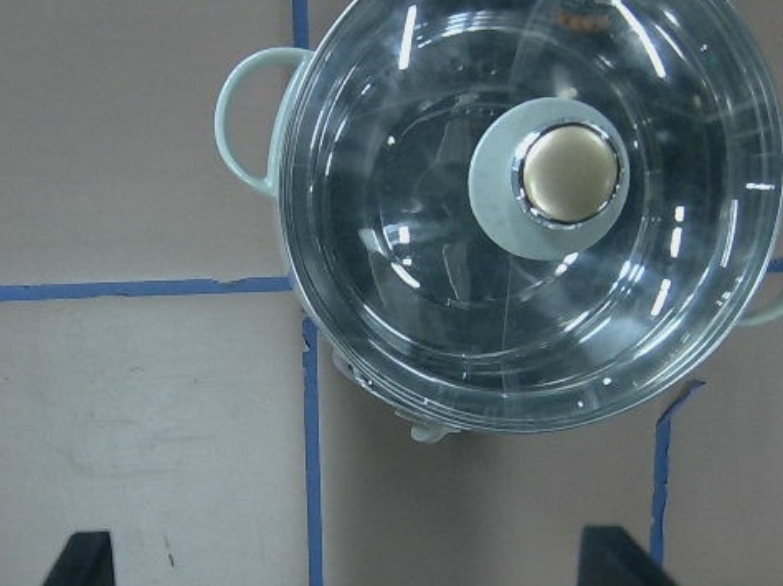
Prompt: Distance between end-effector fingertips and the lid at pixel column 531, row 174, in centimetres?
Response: Approximately 20.5 cm

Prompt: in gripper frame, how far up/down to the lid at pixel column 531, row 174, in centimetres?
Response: Up by 8.1 cm

